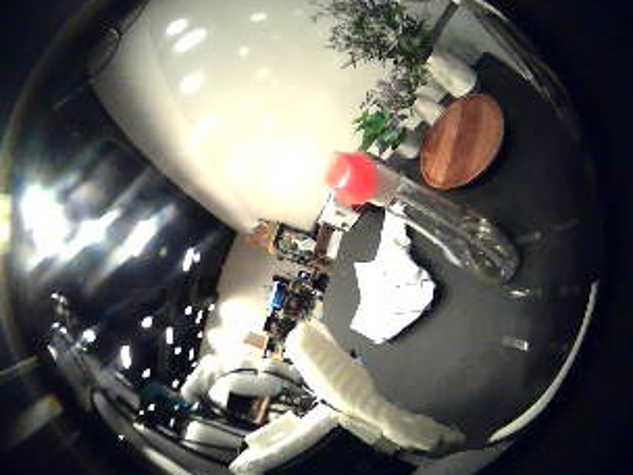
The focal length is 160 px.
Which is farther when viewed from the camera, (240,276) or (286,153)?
(240,276)

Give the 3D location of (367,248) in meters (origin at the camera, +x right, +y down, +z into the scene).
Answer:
(0.207, 0.047, 0.626)

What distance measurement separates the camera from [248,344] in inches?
154.56

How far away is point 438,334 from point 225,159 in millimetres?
1890

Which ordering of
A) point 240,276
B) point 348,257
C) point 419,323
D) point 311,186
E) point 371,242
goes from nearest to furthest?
1. point 419,323
2. point 371,242
3. point 348,257
4. point 311,186
5. point 240,276

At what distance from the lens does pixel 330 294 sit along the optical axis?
88.3 cm

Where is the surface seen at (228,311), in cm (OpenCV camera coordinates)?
(-300.1, 254.4, 467.8)

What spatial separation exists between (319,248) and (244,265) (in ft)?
14.684

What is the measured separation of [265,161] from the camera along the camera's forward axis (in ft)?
4.243

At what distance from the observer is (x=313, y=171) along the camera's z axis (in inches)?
50.35

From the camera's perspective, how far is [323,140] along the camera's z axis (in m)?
0.953

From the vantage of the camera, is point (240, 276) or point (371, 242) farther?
point (240, 276)

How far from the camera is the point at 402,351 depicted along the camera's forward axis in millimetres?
262

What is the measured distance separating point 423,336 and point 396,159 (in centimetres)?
66.4

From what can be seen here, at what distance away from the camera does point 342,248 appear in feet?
3.174

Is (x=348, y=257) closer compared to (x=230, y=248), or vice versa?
(x=348, y=257)

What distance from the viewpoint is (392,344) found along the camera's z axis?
29.9 centimetres

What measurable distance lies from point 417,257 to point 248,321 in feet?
18.620

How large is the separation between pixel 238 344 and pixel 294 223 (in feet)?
15.439

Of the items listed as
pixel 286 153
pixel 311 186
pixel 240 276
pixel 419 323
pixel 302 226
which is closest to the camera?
pixel 419 323

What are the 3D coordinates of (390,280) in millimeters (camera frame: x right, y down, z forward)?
(169, 99, 338)

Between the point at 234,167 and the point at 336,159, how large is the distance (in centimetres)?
178.3

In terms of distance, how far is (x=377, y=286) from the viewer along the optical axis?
0.406 m
